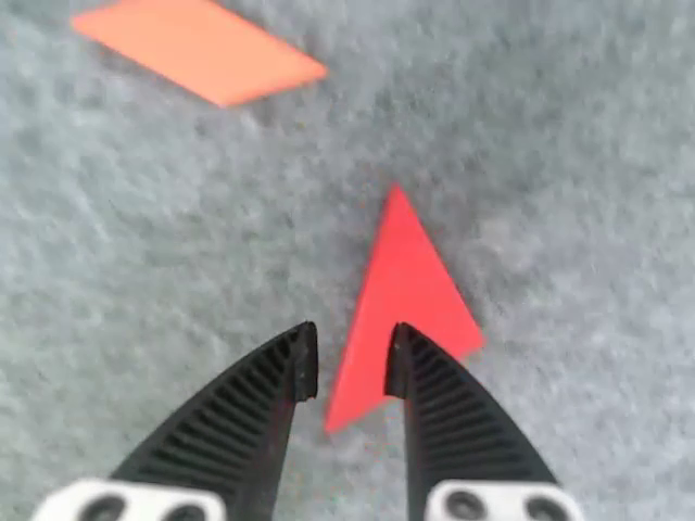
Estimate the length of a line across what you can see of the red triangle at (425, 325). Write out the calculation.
True size ≈ 5.1 cm
Endpoints: (357, 307), (483, 342)
Size in pixels = sqrt((483 - 357)^2 + (342 - 307)^2) = 131 px
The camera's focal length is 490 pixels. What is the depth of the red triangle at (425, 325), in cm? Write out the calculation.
Depth = focal length * true size / size in pixels = 490 * 5.1 / 131 = 19.1 cm
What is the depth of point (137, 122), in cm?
15.7
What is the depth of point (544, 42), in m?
0.16
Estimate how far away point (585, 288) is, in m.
0.19
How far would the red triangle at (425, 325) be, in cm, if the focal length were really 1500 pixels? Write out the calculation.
Depth = focal length * true size / size in pixels = 1500 * 5.1 / 131 = 58.4 cm
